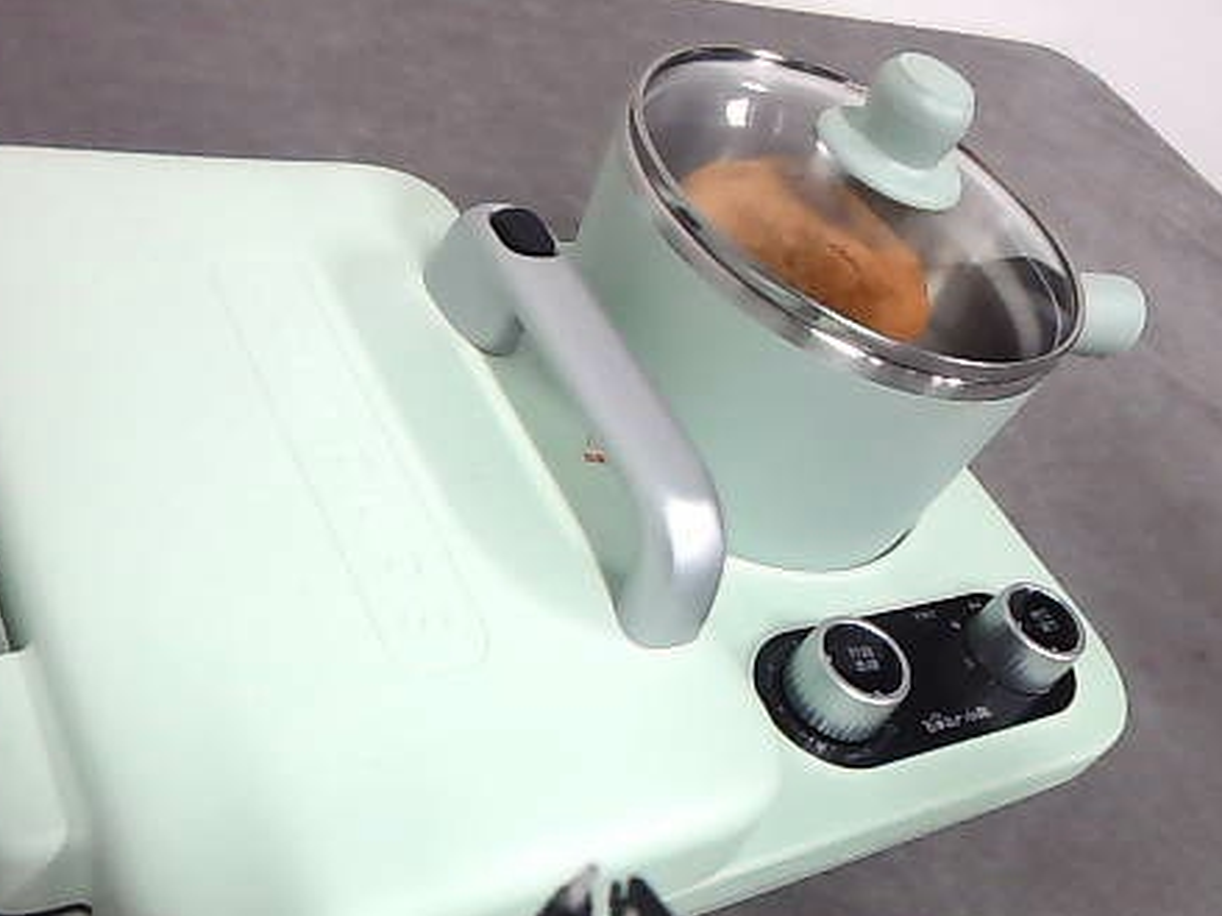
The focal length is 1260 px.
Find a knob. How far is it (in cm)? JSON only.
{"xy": [844, 680], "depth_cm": 36.4}
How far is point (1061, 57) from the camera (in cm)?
102.6
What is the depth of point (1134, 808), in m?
0.494
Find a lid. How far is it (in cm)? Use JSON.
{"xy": [855, 226], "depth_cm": 39.9}
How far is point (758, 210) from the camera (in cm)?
40.0
